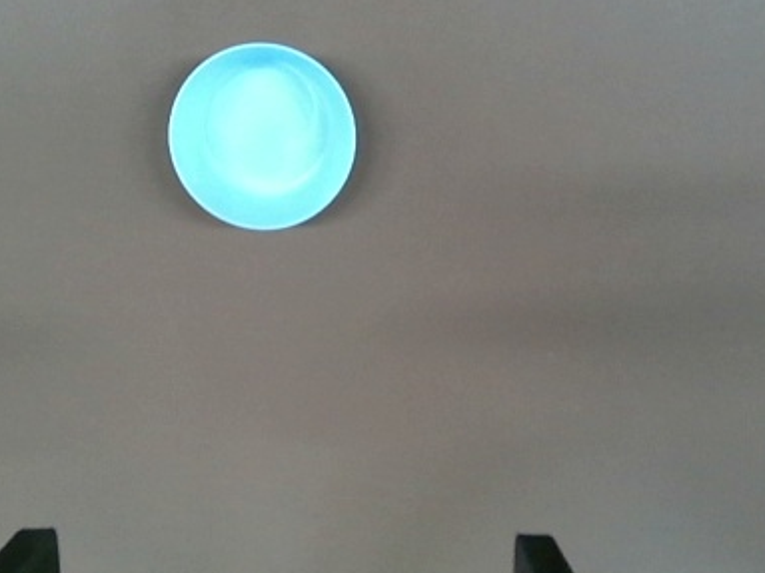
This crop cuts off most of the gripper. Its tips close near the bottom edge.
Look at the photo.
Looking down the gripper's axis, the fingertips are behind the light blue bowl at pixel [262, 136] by 0.387 m.
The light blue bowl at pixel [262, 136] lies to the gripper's left.
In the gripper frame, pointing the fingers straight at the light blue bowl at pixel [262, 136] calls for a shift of 0.042 m left and 0.108 m up.
